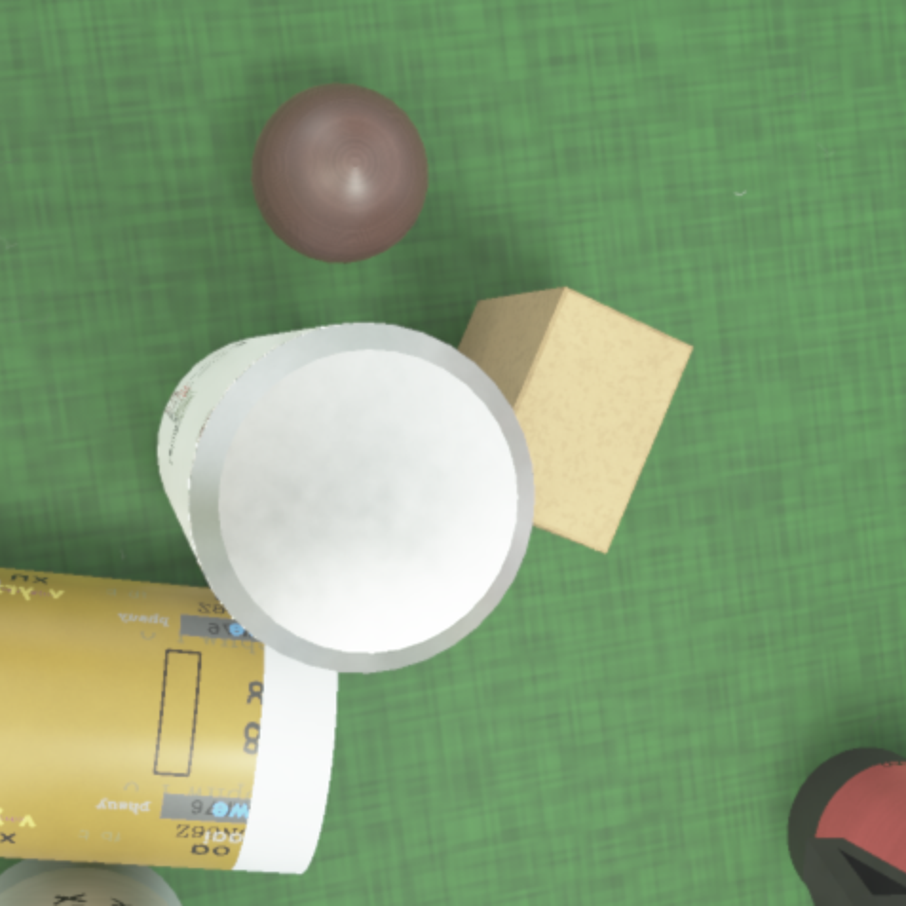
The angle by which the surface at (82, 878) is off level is 90°.
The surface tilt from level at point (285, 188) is 50°.
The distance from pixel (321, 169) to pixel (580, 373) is 3 inches.
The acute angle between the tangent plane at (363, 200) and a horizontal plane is 24°.
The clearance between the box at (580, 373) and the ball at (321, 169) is 1 inch.
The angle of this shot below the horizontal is 76°.
